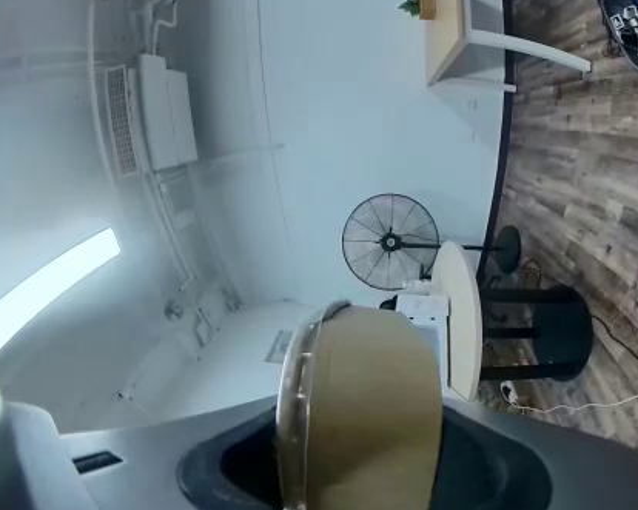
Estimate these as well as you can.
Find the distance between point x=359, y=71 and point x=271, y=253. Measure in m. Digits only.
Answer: 2.01
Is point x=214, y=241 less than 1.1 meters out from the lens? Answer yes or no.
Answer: no
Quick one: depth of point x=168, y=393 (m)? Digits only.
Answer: 1.90
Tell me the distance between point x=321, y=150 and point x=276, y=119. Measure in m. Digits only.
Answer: 0.51
